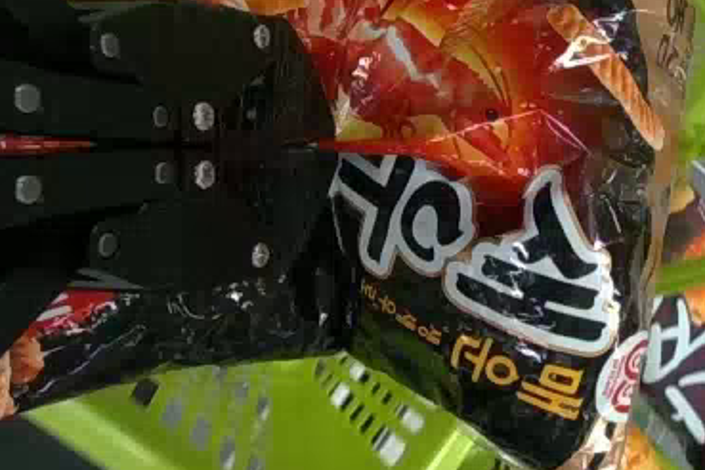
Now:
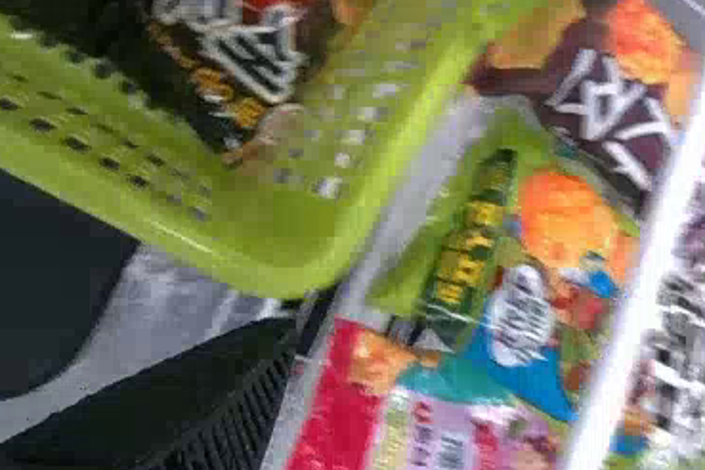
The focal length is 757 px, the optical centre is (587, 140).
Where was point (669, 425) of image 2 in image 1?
out of view
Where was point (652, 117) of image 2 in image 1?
out of view
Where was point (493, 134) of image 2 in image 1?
hidden
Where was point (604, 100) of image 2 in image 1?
[670, 344]
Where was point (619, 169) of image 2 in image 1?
[676, 416]
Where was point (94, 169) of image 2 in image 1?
[123, 427]
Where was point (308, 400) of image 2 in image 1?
out of view
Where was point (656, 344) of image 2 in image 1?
out of view
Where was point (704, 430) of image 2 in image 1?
out of view
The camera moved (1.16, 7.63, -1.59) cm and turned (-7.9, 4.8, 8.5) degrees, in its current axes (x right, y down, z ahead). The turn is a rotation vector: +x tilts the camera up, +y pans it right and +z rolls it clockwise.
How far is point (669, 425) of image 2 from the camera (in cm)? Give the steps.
In image 1: out of view, so can't triangulate
Depth by eye: about 42.0 cm
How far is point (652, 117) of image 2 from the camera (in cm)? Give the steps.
In image 1: out of view, so can't triangulate
Depth by eye: about 48.2 cm
